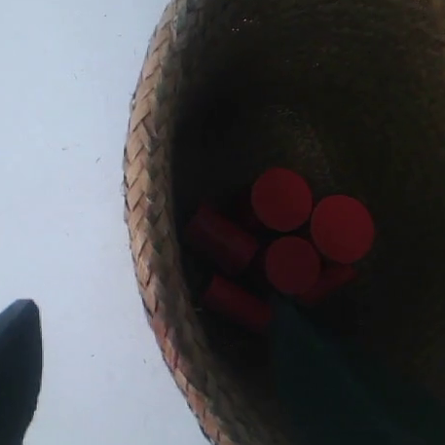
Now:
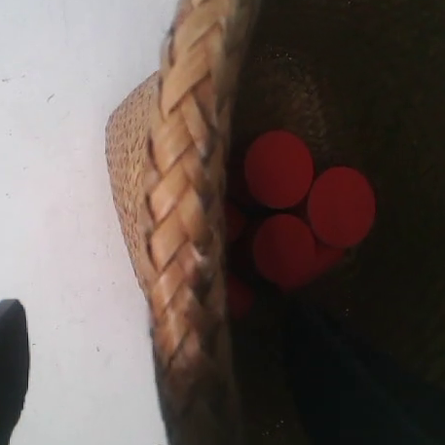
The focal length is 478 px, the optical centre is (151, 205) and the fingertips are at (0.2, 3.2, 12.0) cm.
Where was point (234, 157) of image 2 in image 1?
[242, 191]
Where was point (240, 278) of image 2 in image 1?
[258, 296]
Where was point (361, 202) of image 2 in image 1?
[359, 222]
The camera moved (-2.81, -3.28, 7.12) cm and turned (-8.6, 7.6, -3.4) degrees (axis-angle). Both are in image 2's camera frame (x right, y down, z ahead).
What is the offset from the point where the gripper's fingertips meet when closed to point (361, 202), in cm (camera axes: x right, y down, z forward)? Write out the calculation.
In image 1: (359, 222)
Lens distortion: small
Without the rotation = (359, 222) rotated by (8.6, -7.6, 3.4) degrees = (289, 161)
Disparity in x = 289 - 361 = -72 px
Pixels from centre = 289 - 151 = 138 px
Depth = (focal length * move right - pixels from centre * move ahead) / disparity = (478 * (-2.81) - 138 * 7.12) / (-72) = (-1343.18 - 982.56) / (-72) = -2325.74 / (-72) = 32.3 cm
Right of the camera = (x - centre x) * depth / focal length = (361 - 151) * 32.3 / 478 = 14.2 cm
Down from the camera = (y - centre y) * depth / focal length = (202 - 205) * 32.3 / 478 = -0.2 cm
From the fingertips = (right, down, depth) - fingertips = (14.2, -0.2, 32.3) - (0.2, 3.2, 12.0) = (14.0, -3.4, 20.3) cm
Between the fingers? no
